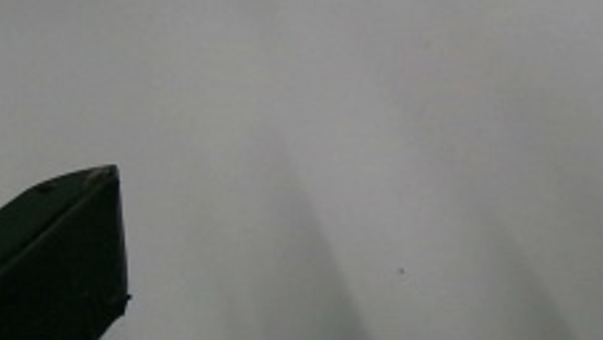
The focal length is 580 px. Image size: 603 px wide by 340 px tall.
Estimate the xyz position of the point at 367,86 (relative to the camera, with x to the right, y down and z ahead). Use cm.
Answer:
(2.0, -2.5, 17.4)

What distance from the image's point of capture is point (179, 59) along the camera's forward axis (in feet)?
0.653

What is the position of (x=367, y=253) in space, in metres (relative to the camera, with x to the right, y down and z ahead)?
(0.017, 0.021, 0.147)

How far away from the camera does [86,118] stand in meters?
0.195

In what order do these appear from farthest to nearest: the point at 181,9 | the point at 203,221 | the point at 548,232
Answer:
the point at 181,9 > the point at 203,221 > the point at 548,232

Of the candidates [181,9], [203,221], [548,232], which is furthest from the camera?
[181,9]

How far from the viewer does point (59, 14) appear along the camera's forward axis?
0.228 meters

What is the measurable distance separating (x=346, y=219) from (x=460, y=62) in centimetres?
6.0

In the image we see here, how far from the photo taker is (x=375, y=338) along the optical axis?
13.6 cm

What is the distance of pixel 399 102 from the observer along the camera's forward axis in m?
0.168

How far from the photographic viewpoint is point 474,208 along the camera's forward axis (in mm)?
146

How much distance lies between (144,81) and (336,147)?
2.93 inches

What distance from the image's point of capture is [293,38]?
7.54 inches

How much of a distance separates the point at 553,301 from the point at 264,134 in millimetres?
91

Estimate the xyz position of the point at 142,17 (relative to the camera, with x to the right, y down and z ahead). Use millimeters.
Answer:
(-58, -56, 215)

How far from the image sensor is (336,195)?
158 millimetres

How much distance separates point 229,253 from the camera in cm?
15.7

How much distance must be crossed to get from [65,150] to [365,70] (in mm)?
99

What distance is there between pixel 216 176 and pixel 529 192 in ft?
0.285

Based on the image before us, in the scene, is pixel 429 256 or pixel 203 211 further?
pixel 203 211

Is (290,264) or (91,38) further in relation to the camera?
(91,38)

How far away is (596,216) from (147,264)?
11.7cm

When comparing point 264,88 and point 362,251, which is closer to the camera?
point 362,251
